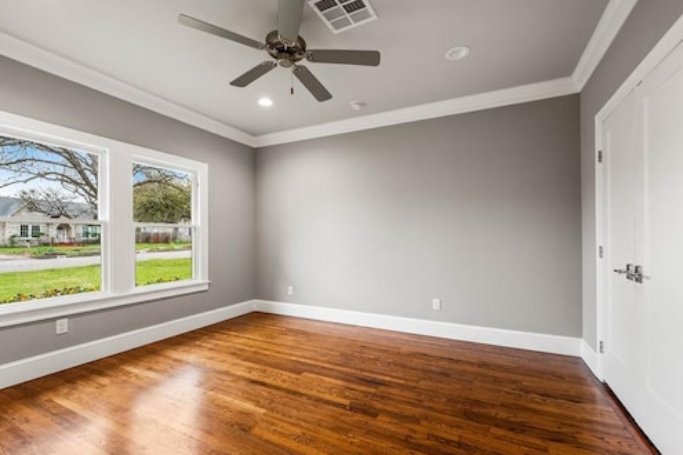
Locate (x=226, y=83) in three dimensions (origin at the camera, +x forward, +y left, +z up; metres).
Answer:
(3.23, 1.16, 1.45)

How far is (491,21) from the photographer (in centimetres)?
227

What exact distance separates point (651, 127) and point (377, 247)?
2.74 metres

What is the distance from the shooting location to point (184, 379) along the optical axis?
8.35 feet

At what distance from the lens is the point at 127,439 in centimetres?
179

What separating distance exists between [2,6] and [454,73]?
347cm

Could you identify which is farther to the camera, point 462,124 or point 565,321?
point 462,124

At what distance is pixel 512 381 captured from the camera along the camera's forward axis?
2455mm

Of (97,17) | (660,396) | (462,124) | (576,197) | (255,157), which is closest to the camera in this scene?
(660,396)

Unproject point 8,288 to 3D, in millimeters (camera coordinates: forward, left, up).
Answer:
(2601, 2773, -526)

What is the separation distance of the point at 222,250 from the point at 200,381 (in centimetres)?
219

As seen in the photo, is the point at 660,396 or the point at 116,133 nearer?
the point at 660,396

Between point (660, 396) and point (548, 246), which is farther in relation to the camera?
point (548, 246)

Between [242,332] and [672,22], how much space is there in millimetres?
4343

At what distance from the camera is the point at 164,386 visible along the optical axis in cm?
243

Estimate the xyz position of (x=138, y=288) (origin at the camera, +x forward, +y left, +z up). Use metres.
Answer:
(3.43, 2.25, -0.70)

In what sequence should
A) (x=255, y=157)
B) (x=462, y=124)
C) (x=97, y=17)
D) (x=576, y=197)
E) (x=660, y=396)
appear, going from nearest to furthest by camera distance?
(x=660, y=396) → (x=97, y=17) → (x=576, y=197) → (x=462, y=124) → (x=255, y=157)

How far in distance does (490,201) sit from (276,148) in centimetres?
315

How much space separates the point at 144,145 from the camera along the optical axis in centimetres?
353

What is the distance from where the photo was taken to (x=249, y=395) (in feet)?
7.54

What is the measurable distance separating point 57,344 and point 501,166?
4674 millimetres

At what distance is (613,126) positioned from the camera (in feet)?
7.43

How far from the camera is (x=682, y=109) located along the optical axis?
1.48m
